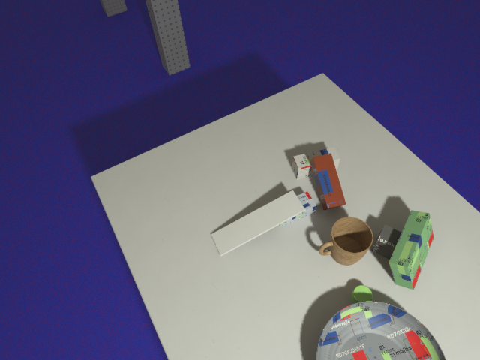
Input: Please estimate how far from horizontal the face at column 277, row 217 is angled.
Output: 13°
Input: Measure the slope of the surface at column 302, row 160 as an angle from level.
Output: 0°
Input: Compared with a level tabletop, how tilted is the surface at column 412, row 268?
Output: 64°
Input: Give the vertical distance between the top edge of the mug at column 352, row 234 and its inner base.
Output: 7.7 centimetres
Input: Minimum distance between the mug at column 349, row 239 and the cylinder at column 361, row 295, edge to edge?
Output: 5.0 centimetres
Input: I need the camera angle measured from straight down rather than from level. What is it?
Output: 35°
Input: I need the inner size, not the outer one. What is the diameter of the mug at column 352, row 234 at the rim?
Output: 8.1 centimetres
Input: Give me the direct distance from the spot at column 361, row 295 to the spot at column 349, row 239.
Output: 13.6 centimetres
